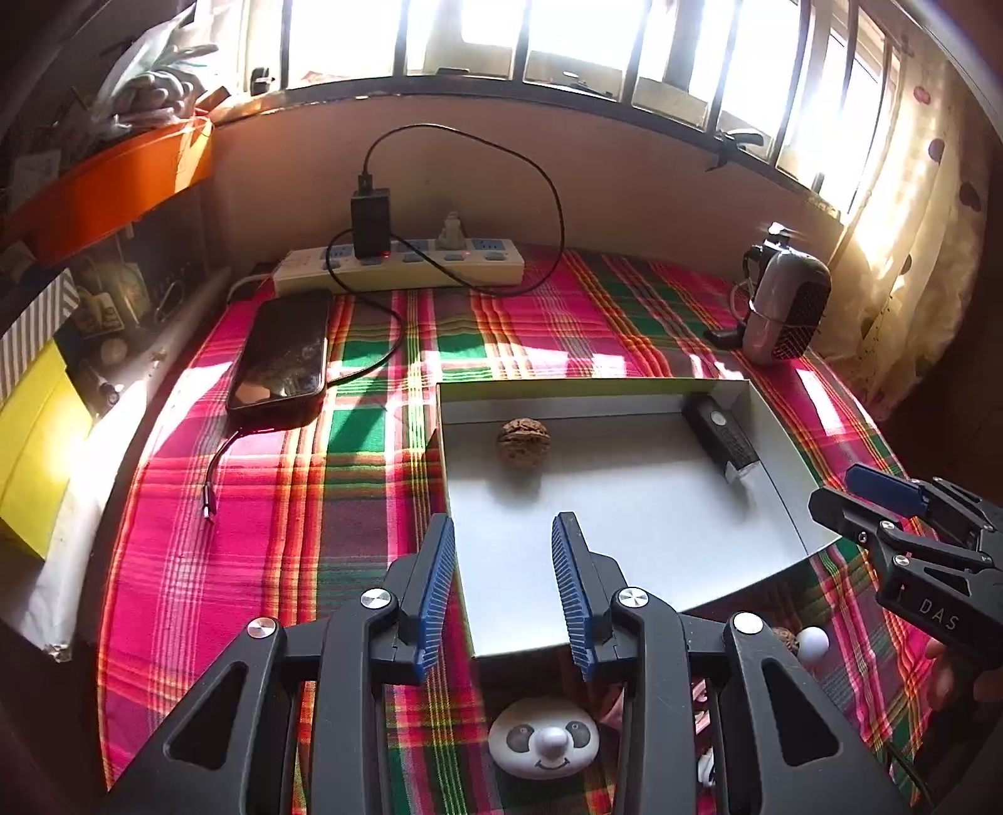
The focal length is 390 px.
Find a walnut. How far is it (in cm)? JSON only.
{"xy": [524, 442], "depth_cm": 21.2}
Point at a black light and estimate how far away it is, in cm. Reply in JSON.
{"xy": [721, 433], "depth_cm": 23.5}
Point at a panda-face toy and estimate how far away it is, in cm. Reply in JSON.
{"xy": [544, 740], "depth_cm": 10.9}
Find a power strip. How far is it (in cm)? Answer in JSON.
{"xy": [402, 264], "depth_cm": 34.6}
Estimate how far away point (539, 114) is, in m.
0.348
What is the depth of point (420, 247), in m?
0.375
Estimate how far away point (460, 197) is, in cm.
41.5
